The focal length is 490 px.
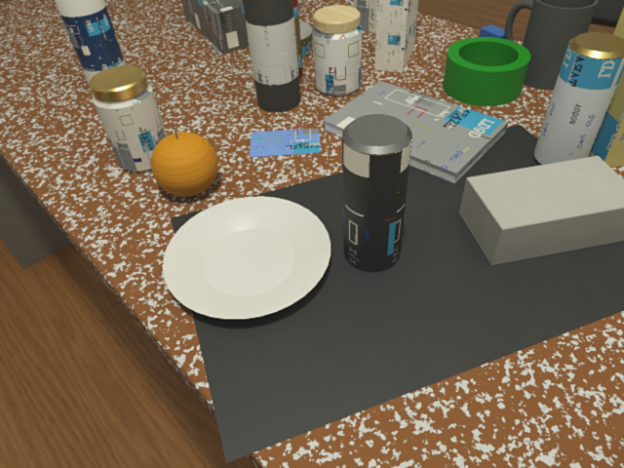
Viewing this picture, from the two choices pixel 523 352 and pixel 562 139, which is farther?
pixel 562 139

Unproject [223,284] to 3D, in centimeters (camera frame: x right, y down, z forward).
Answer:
(-7.9, 4.5, 43.6)

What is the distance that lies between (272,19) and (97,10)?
0.825 feet

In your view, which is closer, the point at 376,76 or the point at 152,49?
the point at 376,76

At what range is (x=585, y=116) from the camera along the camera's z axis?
0.476 m

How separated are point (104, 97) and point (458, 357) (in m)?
0.425

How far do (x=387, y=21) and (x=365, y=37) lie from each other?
0.481 ft

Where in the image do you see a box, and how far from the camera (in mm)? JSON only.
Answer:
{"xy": [544, 209], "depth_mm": 421}

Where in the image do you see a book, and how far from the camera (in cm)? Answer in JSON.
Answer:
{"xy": [432, 126], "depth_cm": 58.3}

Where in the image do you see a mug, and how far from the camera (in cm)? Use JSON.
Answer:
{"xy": [550, 35], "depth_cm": 61.1}

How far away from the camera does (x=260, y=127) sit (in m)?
0.630

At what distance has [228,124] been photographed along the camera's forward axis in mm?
639

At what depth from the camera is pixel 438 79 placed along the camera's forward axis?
69.4cm

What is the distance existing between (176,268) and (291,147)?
0.740ft

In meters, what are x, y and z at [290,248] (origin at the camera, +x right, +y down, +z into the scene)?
(-0.021, 0.014, 0.464)

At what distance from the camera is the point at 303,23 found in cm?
77.9

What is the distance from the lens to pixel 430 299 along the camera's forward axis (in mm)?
416

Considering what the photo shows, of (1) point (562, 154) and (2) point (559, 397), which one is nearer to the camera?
(2) point (559, 397)

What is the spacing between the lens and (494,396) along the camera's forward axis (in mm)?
351

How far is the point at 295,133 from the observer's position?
24.15 inches
